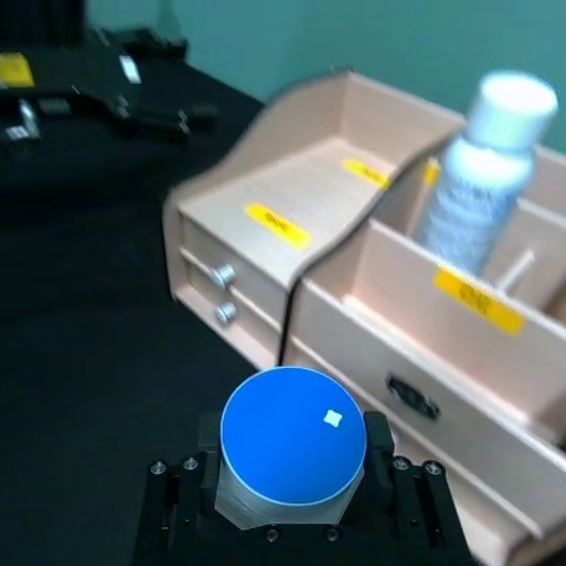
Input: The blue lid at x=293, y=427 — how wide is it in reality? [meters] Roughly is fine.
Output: 0.05 m
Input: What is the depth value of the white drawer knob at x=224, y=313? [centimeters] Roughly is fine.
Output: 32 cm
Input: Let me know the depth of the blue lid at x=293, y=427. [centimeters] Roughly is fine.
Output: 15 cm
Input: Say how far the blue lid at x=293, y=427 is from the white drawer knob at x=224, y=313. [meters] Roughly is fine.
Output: 0.18 m
